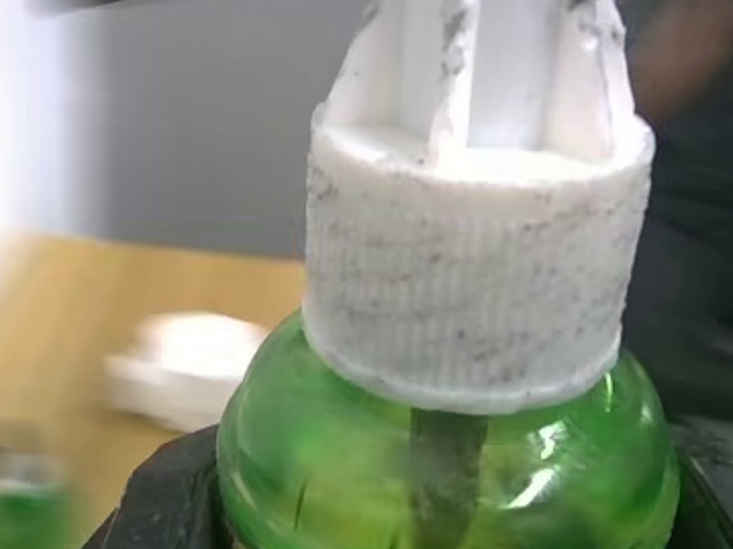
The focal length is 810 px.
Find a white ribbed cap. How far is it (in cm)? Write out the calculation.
Position in the image: (482, 150)
Edges: (312, 144), (651, 155)
Span in the image = √((651 - 312)² + (155 - 144)²) = 339 px
Real span ≈ 2.5 cm
Distance from the camera = focal length × real span / span in the image = 810 × 2.5 / 339 = 6.0 cm
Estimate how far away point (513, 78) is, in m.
0.06
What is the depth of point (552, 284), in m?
0.06
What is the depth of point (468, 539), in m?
0.06
